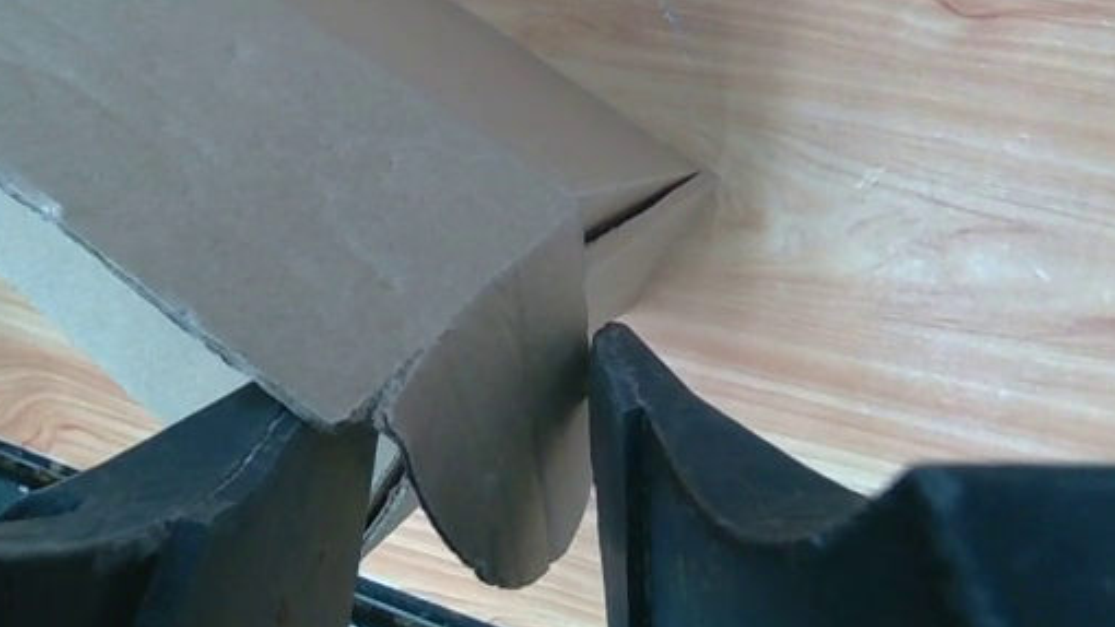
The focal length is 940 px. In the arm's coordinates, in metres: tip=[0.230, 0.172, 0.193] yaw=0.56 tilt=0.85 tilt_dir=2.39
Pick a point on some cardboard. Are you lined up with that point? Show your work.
Cardboard: at (294, 191)
Going straight down, the gripper lands at: (652, 245)
Gap right in the picture: about -0.014 m
Gap up in the picture: about 0.024 m
Picture right, in the arm's axes = (cos(yaw), sin(yaw)) = (cos(0.56), sin(0.56)) = (0.847, 0.531)
Picture up, in the arm's axes = (-sin(yaw), cos(yaw)) = (-0.531, 0.847)
Move = gap right * picture right + gap up * picture up = -0.014 * (0.847, 0.531) + 0.024 * (-0.531, 0.847) = (-0.025, 0.013) m
Goal = tip + move = (0.230, 0.172) + (-0.025, 0.013) = (0.205, 0.185) m
Distance to move = sqrt((-0.025)^2 + 0.013^2) = 0.028 m
Lined up (within 0.02 m)? 0.028 >= 0.02, so no
